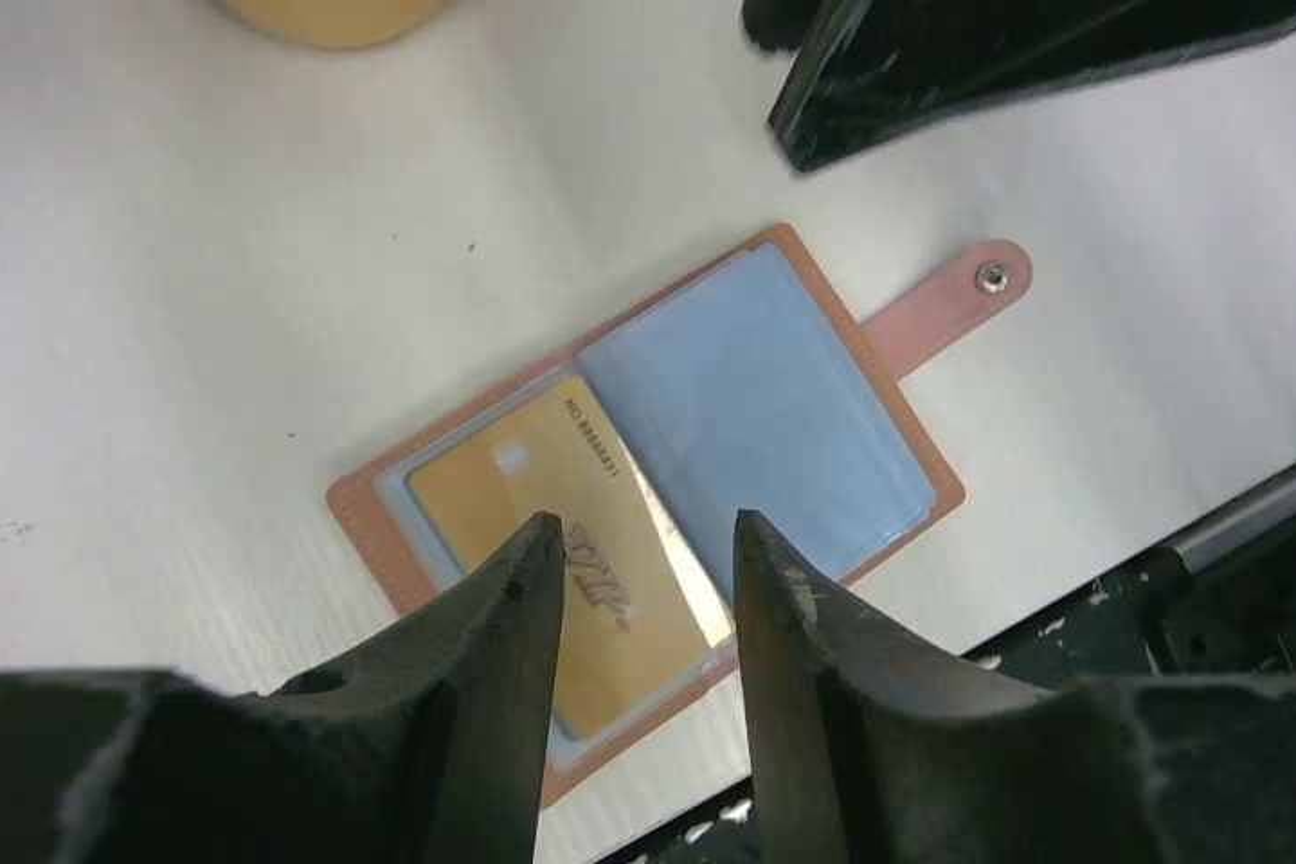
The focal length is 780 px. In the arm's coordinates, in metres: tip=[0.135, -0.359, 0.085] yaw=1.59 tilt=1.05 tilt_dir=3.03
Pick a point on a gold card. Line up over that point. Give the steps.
Gold card: at (584, 542)
Going straight down, the gripper lands at: (596, 539)
Gap right in the picture: about -0.003 m
Gap up in the picture: about -0.001 m
Picture right, in the arm's axes = (cos(yaw), sin(yaw)) = (cos(1.59), sin(1.59)) = (-0.019, 1.000)
Picture up, in the arm's axes = (-sin(yaw), cos(yaw)) = (-1.000, -0.019)
Move = gap right * picture right + gap up * picture up = -0.003 * (-0.019, 1.000) + (-0.001) * (-1.000, -0.019) = (0.001, -0.003) m
New position = tip + move = (0.135, -0.359) + (0.001, -0.003) = (0.136, -0.362) m
Length of the move = sqrt(0.001^2 + (-0.003)^2) = 0.003 m
Lined up before the move (within 0.02 m)? 0.003 < 0.02, so yes
